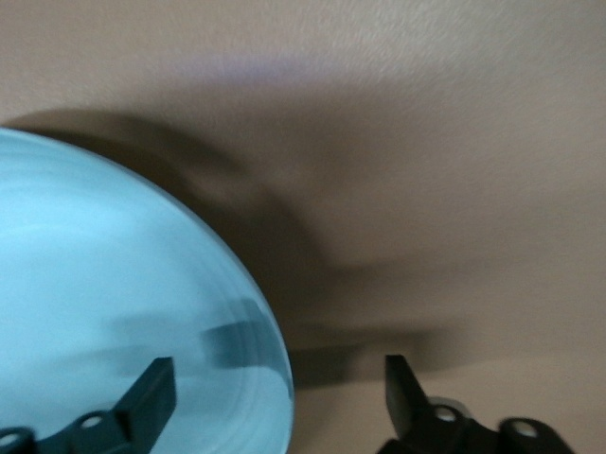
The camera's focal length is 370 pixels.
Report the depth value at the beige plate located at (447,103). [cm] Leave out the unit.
not in this picture
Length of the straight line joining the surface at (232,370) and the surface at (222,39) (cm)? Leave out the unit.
13.1
